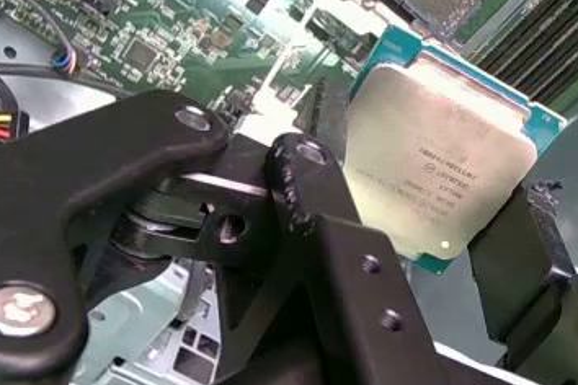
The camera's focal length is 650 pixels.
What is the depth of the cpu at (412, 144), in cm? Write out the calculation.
Physical size ≈ 4.2 cm
Opposite edges: (348, 106), (505, 200)
Size in pixels = √((505 − 348)² + (200 − 106)²) = 183 px
Distance from the camera = focal length × physical size / size in pixels = 650 × 4.2 / 183 = 14.9 cm
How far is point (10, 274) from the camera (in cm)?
6.4
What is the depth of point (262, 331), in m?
0.100
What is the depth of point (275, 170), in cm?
10.9
